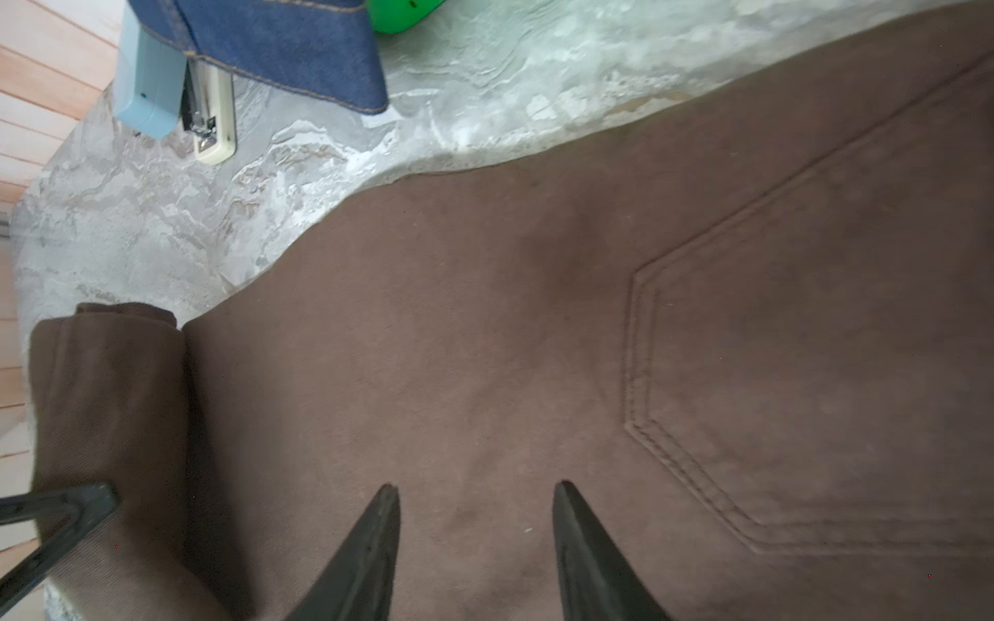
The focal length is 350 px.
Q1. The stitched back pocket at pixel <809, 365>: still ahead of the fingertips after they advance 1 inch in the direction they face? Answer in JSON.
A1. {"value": true}

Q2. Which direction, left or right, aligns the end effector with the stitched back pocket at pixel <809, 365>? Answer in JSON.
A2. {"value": "right"}

